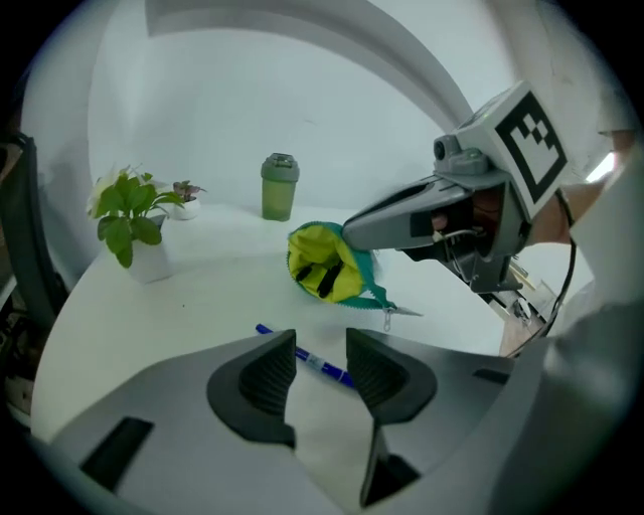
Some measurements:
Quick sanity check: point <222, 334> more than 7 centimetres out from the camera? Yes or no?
Yes.

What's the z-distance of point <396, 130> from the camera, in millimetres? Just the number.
516

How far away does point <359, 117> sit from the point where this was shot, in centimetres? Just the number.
44.3

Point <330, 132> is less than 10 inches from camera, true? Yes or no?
No.

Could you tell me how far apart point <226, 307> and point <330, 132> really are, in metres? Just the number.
0.600

